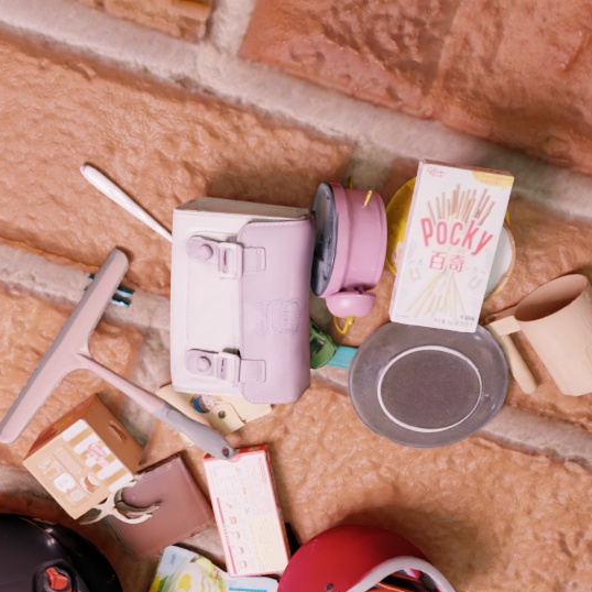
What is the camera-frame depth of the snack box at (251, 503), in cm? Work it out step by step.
Edges: (240, 449), (268, 575)
True size parallel to the image plane ≈ 15.4 cm
Apparent size = √((268 − 240)² + (575 − 449)²) = 129 px
Focal length ≈ 1010 px
Distance from the camera = focal length × true size / apparent size = 1010 × 15.4 / 129 = 120.6 cm
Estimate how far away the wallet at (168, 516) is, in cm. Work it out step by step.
Edges: (113, 532), (199, 485)
True size parallel to the image plane ≈ 11.8 cm
Apparent size = √((199 − 113)² + (532 − 485)²) = 98 px
Distance from the camera = focal length × true size / apparent size = 1010 × 11.8 / 98 = 121.6 cm
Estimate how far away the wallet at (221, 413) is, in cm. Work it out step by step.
Edges: (155, 391), (271, 413)
True size parallel to the image plane ≈ 13.6 cm
Apparent size = √((271 − 155)² + (413 − 391)²) = 118 px
Distance from the camera = focal length × true size / apparent size = 1010 × 13.6 / 118 = 116.4 cm
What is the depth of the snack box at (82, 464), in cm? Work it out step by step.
Edges: (45, 489), (122, 424)
True size parallel to the image plane ≈ 11.7 cm
Apparent size = √((122 − 45)² + (489 − 424)²) = 101 px
Distance from the camera = focal length × true size / apparent size = 1010 × 11.7 / 101 = 117.0 cm
